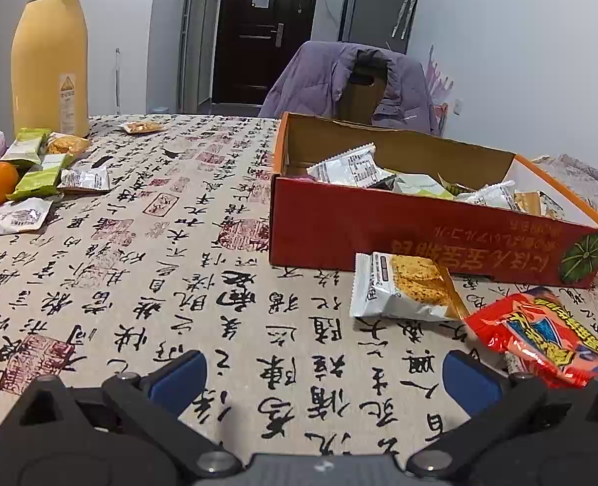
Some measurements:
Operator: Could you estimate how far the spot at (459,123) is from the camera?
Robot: Depth: 1.800 metres.
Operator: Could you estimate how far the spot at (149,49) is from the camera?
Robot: Depth: 2.300 metres.
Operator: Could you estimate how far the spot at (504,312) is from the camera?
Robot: Depth: 0.206 metres.
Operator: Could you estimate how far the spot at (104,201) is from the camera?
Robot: Depth: 0.333 metres.
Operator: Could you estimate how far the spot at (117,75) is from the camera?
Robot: Depth: 2.325 metres.
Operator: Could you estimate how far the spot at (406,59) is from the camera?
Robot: Depth: 1.140 metres.
